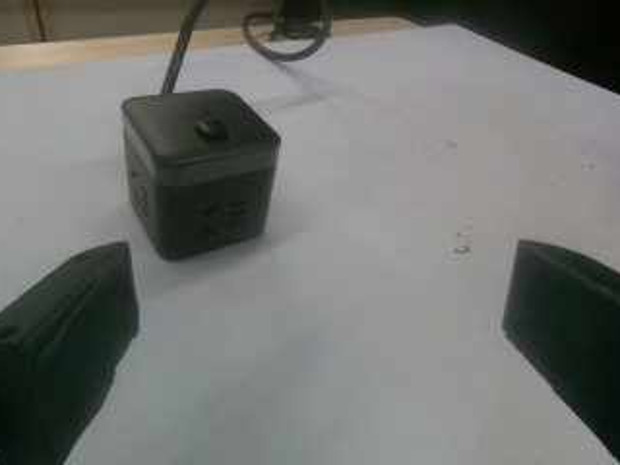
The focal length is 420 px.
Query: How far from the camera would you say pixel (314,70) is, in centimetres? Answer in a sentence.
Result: The estimated depth of pixel (314,70) from the camera is 40.6 centimetres.
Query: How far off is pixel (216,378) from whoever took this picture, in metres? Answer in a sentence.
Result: The distance between the lens and pixel (216,378) is 0.161 metres.
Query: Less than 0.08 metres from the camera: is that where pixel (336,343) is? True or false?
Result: False
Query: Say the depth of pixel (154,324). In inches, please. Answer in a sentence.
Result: The distance from the camera to pixel (154,324) is 6.8 inches.
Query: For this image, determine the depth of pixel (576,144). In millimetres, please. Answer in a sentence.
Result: The estimated depth of pixel (576,144) from the camera is 400 millimetres.
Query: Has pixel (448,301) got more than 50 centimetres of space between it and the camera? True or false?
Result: False
